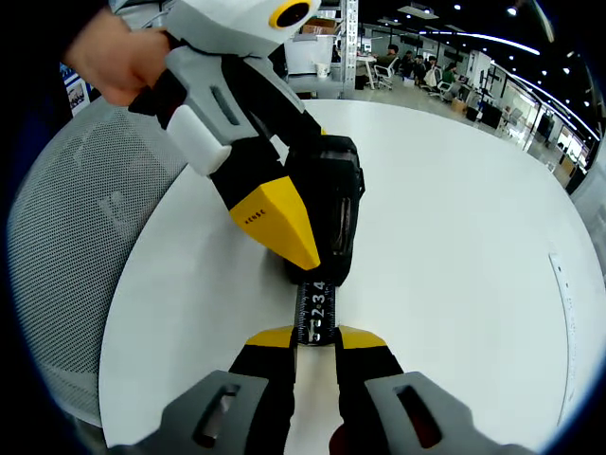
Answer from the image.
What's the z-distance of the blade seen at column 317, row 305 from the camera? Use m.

~0.117 m.

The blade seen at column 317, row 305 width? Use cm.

~2.4 cm.

